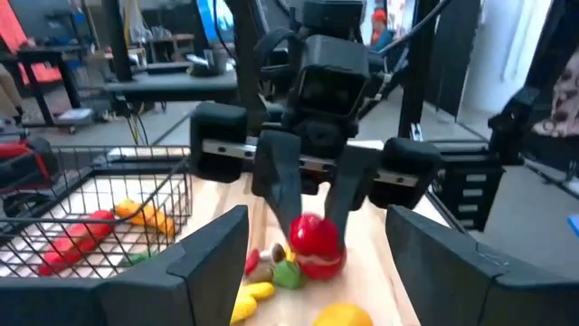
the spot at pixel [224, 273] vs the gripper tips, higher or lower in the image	Lower.
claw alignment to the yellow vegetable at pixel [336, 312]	Right 3.3 cm and down 17.6 cm.
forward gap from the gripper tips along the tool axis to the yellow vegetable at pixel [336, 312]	12.1 cm.
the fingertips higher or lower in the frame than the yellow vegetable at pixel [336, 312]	Higher.
